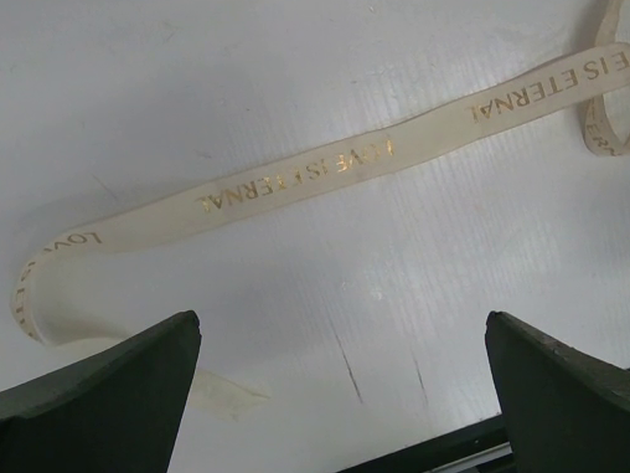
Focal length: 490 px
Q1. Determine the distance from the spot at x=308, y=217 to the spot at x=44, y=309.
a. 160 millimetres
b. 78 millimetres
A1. a

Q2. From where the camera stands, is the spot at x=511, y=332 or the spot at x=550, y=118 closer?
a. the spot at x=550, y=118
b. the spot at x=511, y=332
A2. b

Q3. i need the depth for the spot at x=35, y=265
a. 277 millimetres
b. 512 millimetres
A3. a

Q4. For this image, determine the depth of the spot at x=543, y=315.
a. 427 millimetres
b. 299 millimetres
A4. b

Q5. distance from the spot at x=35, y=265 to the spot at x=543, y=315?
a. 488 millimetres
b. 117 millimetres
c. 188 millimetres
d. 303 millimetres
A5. d

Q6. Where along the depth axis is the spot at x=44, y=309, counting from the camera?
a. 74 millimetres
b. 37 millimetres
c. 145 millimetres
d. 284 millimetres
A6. d

